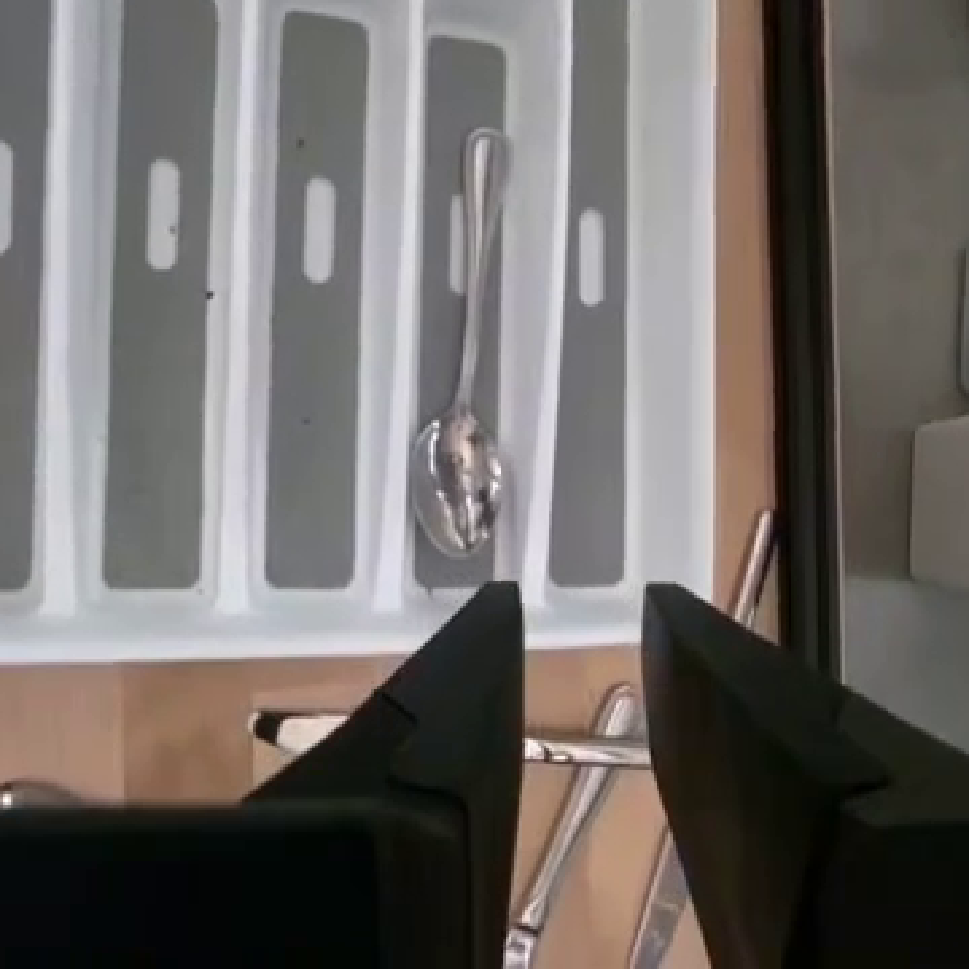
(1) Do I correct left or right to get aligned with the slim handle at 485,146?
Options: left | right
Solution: left
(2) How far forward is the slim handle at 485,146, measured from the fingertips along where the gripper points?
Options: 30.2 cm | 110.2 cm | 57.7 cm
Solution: 30.2 cm
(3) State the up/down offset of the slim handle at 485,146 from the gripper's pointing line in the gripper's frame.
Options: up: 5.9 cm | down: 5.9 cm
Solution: up: 5.9 cm
